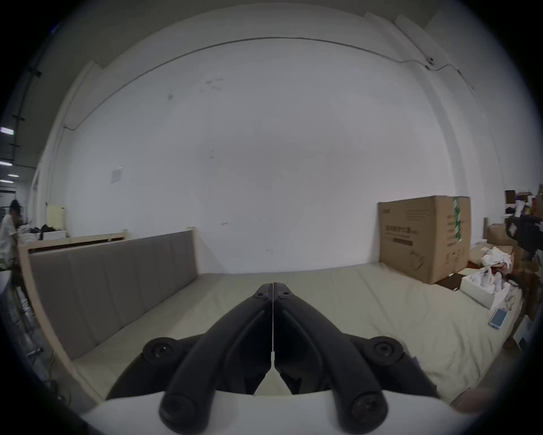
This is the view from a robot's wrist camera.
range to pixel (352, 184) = 113.6cm
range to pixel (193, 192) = 119.0cm
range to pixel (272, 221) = 116.7cm
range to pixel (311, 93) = 113.4cm
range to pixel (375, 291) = 66.2cm
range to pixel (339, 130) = 113.1cm
